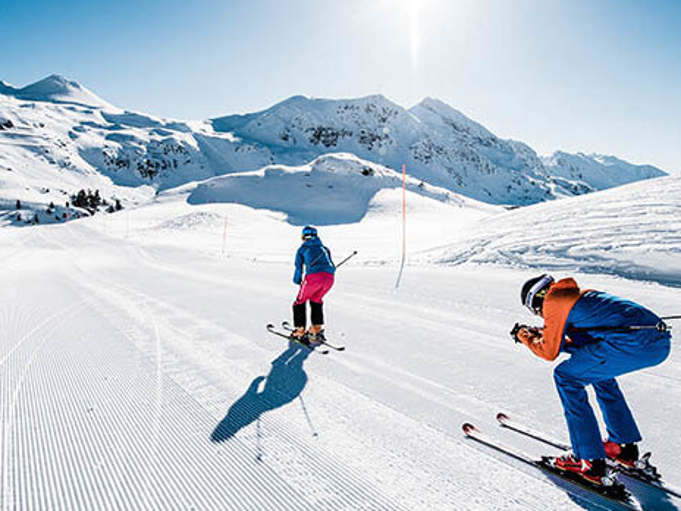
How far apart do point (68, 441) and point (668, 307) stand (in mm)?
8176

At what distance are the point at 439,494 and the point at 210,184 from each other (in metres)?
60.2

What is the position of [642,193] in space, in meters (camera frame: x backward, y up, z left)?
(-13.50, 1.97, -9.57)

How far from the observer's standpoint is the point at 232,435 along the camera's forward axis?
12.9 ft

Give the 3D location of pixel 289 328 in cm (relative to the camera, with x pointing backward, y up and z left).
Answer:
(-737, -120, 81)

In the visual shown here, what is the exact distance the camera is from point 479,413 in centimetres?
416

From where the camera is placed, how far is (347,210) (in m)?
49.6

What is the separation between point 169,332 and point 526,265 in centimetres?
812

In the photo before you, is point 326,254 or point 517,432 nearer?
point 517,432

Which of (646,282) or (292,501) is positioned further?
(646,282)

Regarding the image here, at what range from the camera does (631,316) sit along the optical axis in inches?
114

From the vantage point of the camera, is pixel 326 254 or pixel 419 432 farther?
pixel 326 254

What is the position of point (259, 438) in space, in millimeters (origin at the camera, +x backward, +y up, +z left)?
(-3885, -1584, 694)

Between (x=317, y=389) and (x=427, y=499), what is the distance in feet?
6.87

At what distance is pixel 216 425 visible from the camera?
413 cm

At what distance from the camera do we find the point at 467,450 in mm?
3561

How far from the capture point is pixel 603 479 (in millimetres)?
2925

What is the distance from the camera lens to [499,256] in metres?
11.6

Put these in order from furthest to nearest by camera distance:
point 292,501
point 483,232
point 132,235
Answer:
point 132,235
point 483,232
point 292,501

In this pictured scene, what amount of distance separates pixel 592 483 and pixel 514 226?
12231mm

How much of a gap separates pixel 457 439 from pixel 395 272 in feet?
27.8

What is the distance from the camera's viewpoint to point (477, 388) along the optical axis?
4713 millimetres

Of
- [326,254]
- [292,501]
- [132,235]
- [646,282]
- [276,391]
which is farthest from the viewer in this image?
[132,235]
